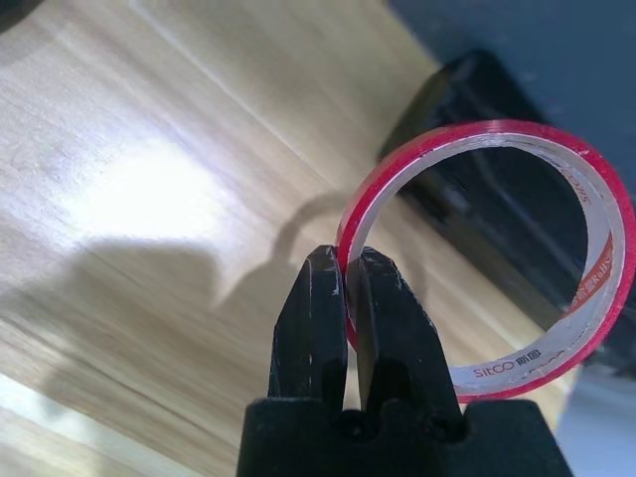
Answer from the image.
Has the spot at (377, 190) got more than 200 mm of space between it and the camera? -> no
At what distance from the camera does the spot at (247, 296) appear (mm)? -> Estimated at 170 mm.
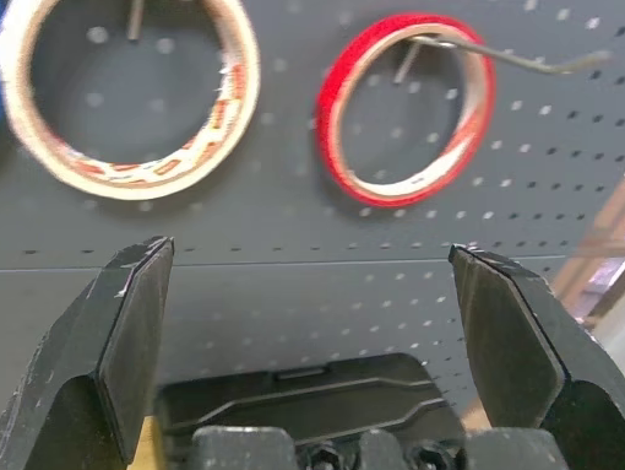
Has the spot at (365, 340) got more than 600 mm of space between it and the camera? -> no
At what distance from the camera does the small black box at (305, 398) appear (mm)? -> Estimated at 314 mm.
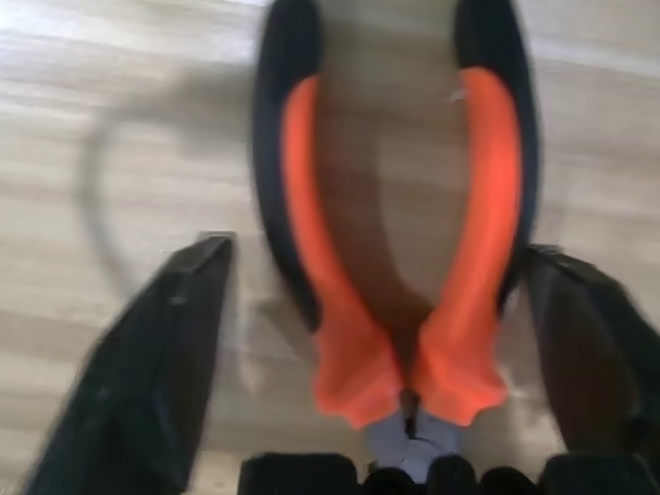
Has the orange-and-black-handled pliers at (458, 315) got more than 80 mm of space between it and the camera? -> yes
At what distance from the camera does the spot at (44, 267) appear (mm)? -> Estimated at 126 mm.
